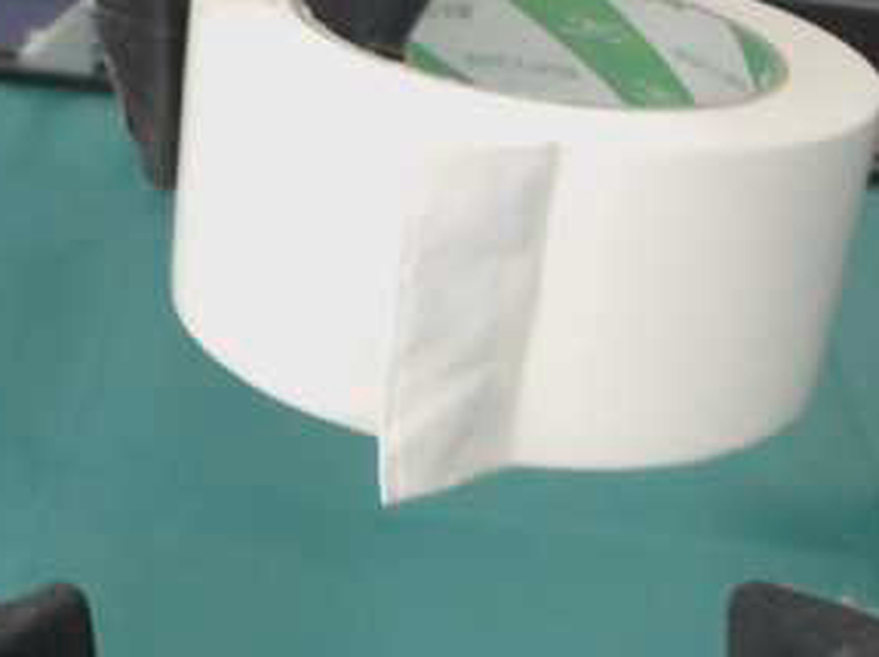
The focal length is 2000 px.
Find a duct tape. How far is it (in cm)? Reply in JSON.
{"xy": [527, 213], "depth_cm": 27.1}
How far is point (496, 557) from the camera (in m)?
0.555
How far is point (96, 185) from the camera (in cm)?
70.0
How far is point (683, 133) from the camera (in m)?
0.274
